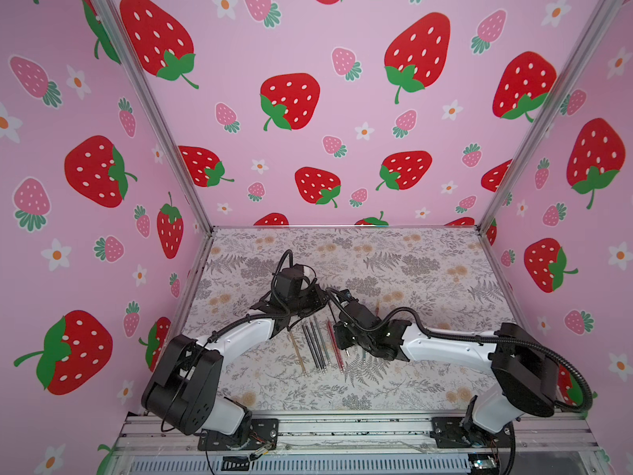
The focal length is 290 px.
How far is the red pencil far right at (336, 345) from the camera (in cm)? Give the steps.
Endpoints: (328, 321), (343, 369)
Physical span ≈ 15.7 cm
Span in the image = √((343 − 328)² + (369 − 321)²) = 50 px
Distance = focal length × physical span / span in the image = 290 × 15.7 / 50 = 91.1 cm
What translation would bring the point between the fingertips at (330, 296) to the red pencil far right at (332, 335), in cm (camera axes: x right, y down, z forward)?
0.6, 13.3, 4.7
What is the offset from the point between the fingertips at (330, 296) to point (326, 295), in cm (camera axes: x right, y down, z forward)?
-1.2, -0.3, -0.5
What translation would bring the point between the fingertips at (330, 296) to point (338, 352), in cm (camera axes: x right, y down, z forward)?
2.3, 17.7, 1.2
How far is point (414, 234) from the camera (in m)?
1.223
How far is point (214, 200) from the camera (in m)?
1.161
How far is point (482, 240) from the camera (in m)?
1.241
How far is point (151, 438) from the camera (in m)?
0.764
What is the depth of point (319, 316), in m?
0.980
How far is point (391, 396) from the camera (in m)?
0.818
